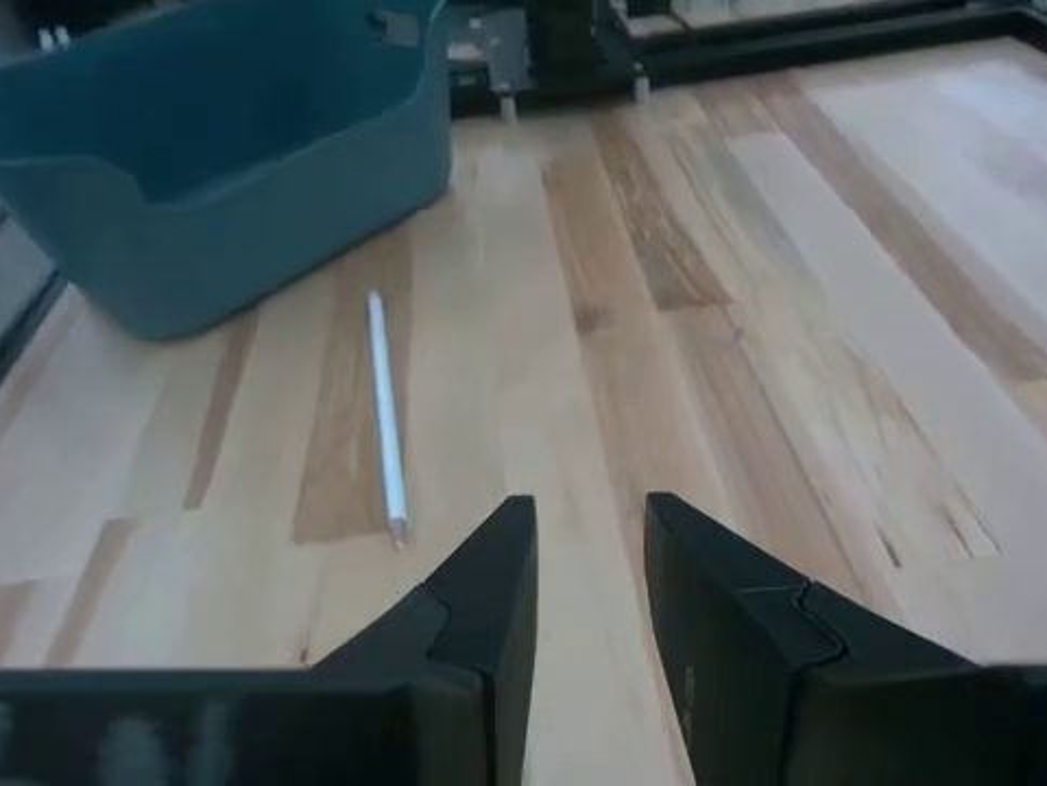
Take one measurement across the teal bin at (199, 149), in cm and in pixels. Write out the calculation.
Real size ≈ 24.4 cm
Edges: (23, 226), (446, 75)
Apparent size = √((446 - 23)² + (226 - 75)²) = 449 px
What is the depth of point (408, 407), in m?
0.342
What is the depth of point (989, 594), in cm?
24.1
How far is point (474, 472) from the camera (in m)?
0.308
